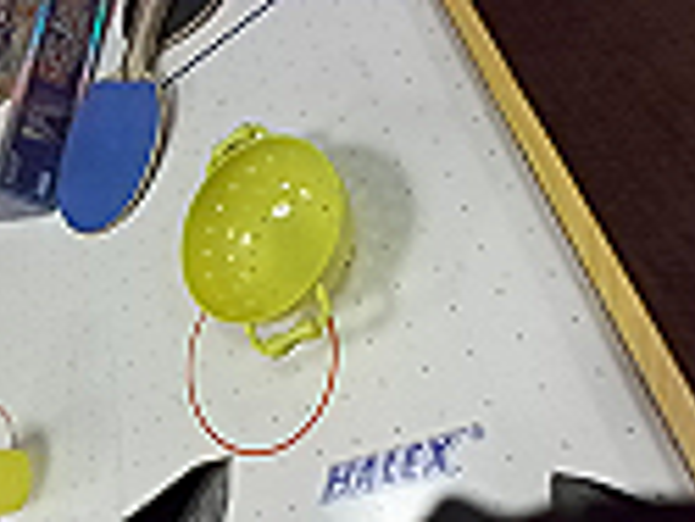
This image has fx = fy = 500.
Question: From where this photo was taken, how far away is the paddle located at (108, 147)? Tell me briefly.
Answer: Maybe 46.2 cm.

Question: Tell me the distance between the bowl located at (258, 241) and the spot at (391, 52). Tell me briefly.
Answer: 15.6 cm

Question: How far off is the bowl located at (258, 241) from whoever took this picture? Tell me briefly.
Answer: 34.0 cm, roughly.

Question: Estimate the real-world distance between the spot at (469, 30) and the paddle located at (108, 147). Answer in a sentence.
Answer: It comes to 34.2 cm.

